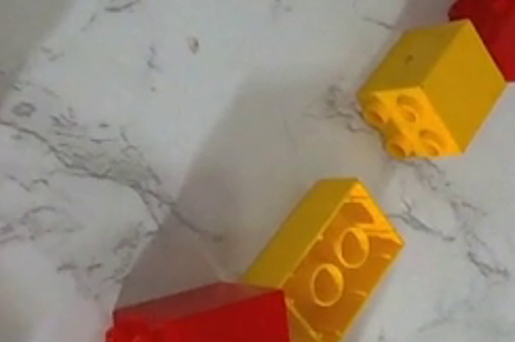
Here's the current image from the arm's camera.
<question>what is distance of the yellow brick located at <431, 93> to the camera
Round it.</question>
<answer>11 inches</answer>
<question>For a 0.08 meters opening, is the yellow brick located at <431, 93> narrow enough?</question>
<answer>yep</answer>
